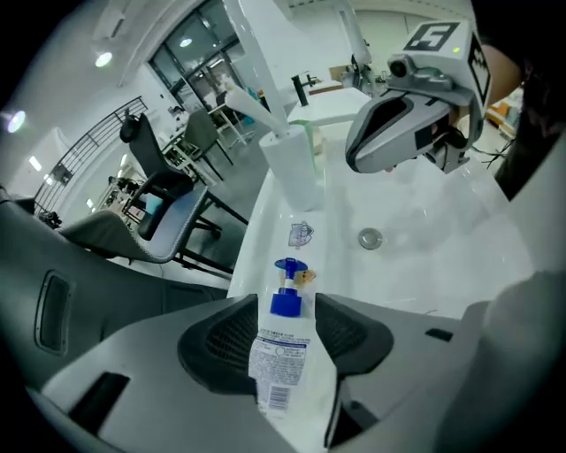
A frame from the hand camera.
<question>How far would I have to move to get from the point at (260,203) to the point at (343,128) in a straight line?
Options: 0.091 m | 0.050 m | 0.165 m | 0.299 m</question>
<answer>0.299 m</answer>
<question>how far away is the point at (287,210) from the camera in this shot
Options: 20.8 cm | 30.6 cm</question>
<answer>20.8 cm</answer>
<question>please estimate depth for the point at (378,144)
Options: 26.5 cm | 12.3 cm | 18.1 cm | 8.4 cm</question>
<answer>8.4 cm</answer>
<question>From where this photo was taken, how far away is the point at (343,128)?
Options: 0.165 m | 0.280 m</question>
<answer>0.280 m</answer>
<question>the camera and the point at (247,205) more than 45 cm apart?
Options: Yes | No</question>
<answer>Yes</answer>
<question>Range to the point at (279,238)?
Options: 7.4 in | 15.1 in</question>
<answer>7.4 in</answer>
